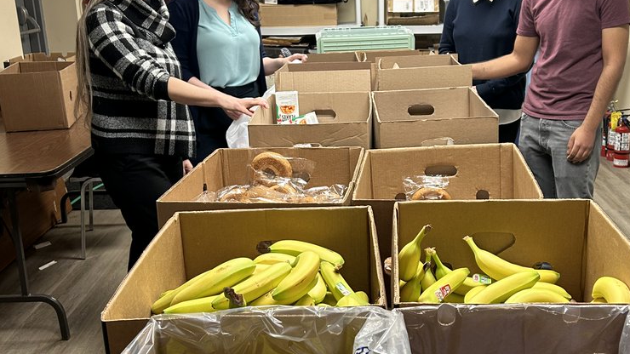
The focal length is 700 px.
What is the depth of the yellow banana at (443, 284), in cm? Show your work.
Edges: (422, 304), (465, 268)
Physical size ≈ 11.4 cm
Size in the image = √((465 − 422)² + (304 − 268)²) = 56 px
Depth = focal length × physical size / size in the image = 700 × 11.4 / 56 = 142.5 cm
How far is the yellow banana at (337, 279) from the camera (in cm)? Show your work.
Edges: (321, 261), (347, 296)
Physical size ≈ 9.2 cm
Size in the image = √((347 − 321)² + (296 − 261)²) = 44 px
Depth = focal length × physical size / size in the image = 700 × 9.2 / 44 = 146.4 cm
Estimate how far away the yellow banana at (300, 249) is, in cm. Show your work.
Edges: (272, 243), (344, 262)
Physical size ≈ 16.5 cm
Size in the image = √((344 − 272)² + (262 − 243)²) = 74 px
Depth = focal length × physical size / size in the image = 700 × 16.5 / 74 = 156.1 cm
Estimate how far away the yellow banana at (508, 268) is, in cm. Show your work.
Edges: (463, 239), (559, 278)
Physical size ≈ 23.1 cm
Size in the image = √((559 − 463)² + (278 − 239)²) = 104 px
Depth = focal length × physical size / size in the image = 700 × 23.1 / 104 = 155.5 cm
